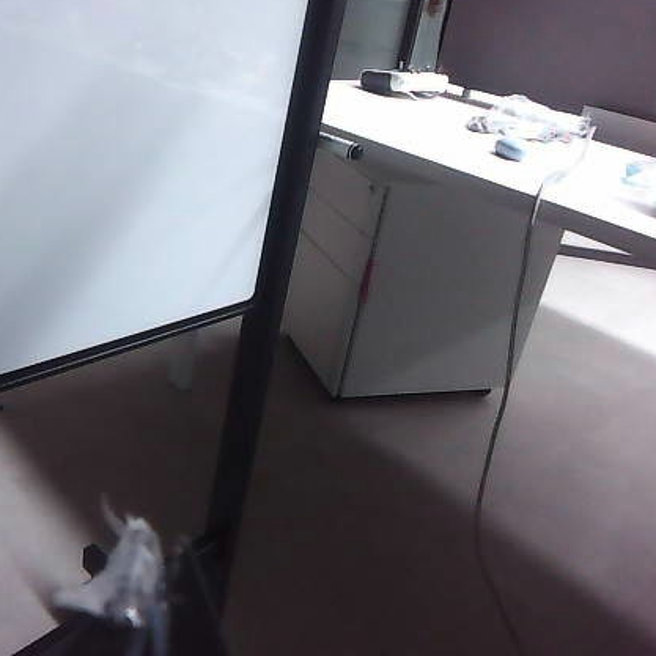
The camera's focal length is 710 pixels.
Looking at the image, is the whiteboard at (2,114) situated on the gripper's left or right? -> Left
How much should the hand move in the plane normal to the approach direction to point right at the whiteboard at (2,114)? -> 145 millimeters left, then 53 millimeters down
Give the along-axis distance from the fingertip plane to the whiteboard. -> 399 millimeters
